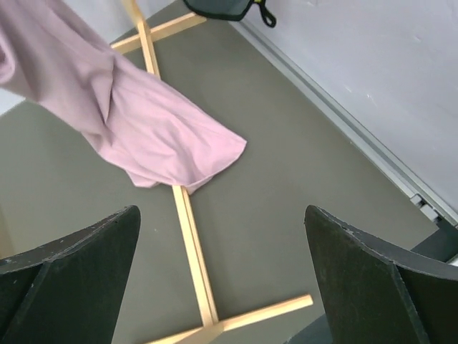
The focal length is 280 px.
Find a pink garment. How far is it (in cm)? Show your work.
Pixel: (137, 122)
Edge pixels: (79, 131), (131, 63)
Span in the image = √((131 - 79)² + (131 - 63)²) = 86 px
Real span ≈ 13.3 cm
Distance = focal length × real span / span in the image = 280 × 13.3 / 86 = 43.3 cm
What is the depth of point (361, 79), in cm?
41.6
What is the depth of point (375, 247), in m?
0.090
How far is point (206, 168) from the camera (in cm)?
44.7
